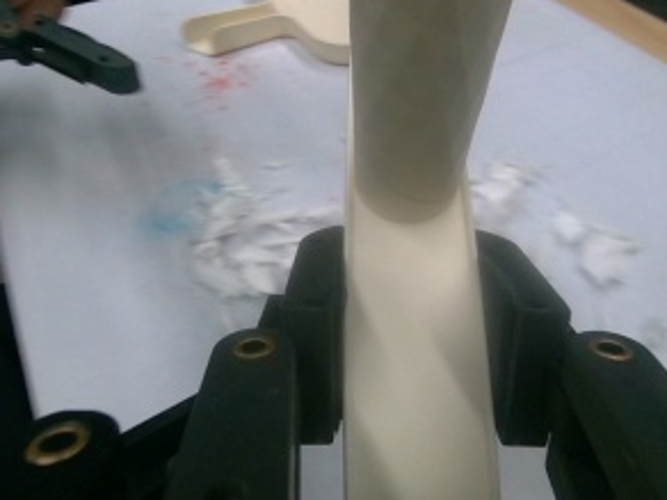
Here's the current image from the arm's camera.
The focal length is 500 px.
1. How much distance separates the camera from the handle near <419, 265>? Give it in mm. Digits only.
93
2. So how far away from us is point <5, 236> in this picture? Give it in mm. Digits only.
302
3. Identify whichever of point <60, 334> and point <334, 188> lies farther from the camera.
point <334, 188>
